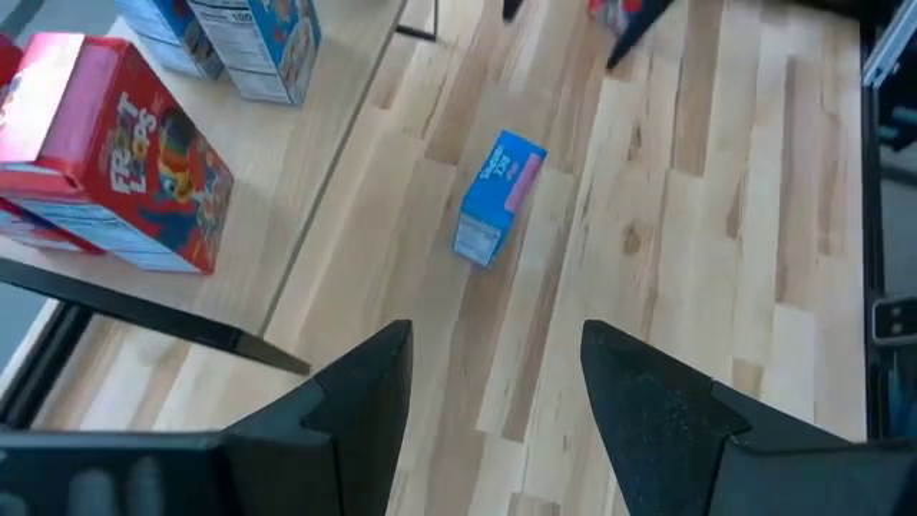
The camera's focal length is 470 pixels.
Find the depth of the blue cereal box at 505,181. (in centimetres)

35.5 cm

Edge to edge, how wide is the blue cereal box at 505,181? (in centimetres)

4.0 cm

